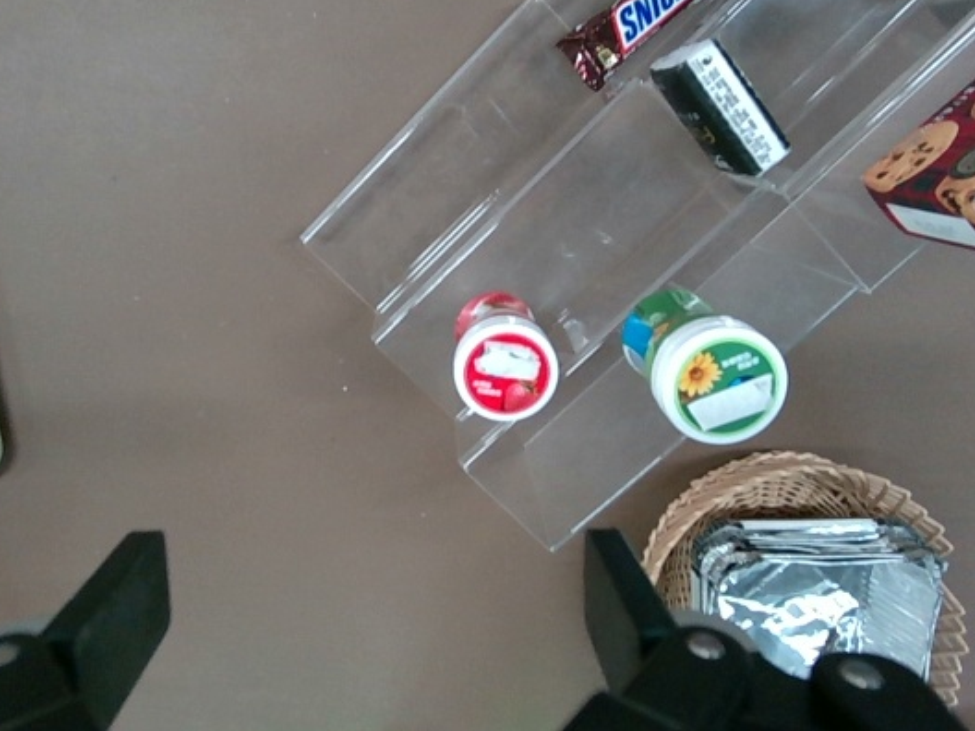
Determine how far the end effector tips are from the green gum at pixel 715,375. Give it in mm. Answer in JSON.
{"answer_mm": 202}

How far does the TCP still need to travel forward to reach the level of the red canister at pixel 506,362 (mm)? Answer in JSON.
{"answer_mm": 216}

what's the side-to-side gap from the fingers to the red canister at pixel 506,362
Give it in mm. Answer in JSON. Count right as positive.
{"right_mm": 52}

